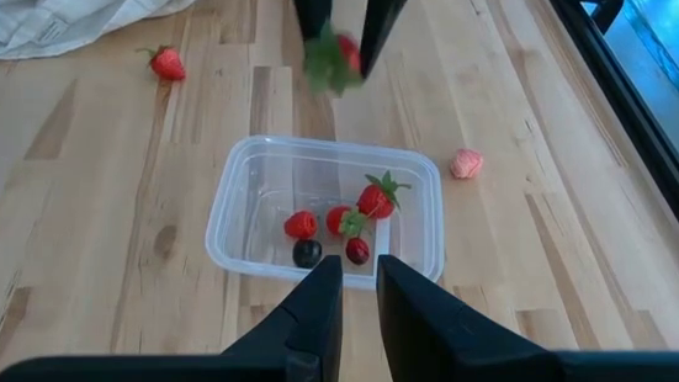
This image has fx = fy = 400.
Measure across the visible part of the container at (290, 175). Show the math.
Actual size ≈ 18.4 cm
Opposite edges: (214, 201), (442, 225)
Size in pixels = √((442 - 214)² + (225 - 201)²) = 229 px
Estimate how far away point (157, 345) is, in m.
0.293
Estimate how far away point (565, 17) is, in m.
0.529
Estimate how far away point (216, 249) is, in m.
0.292
